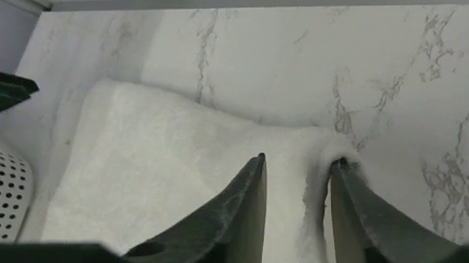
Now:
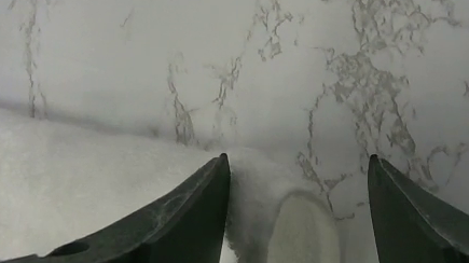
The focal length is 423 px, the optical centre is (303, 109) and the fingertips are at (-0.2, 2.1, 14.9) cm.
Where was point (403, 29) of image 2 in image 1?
out of view
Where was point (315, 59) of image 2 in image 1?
out of view
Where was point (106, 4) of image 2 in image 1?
[282, 24]
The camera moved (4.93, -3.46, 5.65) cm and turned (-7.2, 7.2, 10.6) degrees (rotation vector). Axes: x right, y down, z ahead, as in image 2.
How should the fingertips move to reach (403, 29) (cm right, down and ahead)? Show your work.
In image 1: out of view, so can't triangulate
Depth ≈ 15.5 cm
Right of the camera = (x − centre x) × depth / focal length = (403 − 303) × 15.5 / 423 = 3.7 cm
Down from the camera = (y − centre y) × depth / focal length = (29 − 109) × 15.5 / 423 = -2.9 cm
Offset = (right, down, depth) − fingertips = (3.7, -2.9, 15.5) − (-0.2, 2.1, 14.9) = (3.9, -5.0, 0.6) cm
Would closing now pinch that exact spot? no
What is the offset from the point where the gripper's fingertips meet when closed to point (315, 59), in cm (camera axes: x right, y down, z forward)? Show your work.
In image 1: out of view, so can't triangulate
Depth ≈ 17.4 cm
Right of the camera = (x − centre x) × depth / focal length = (315 − 303) × 17.4 / 423 = 0.5 cm
Down from the camera = (y − centre y) × depth / focal length = (59 − 109) × 17.4 / 423 = -2.1 cm
Offset = (right, down, depth) − fingertips = (0.5, -2.1, 17.4) − (-0.2, 2.1, 14.9) = (0.7, -4.2, 2.5) cm
Would closing now pinch that exact spot? no
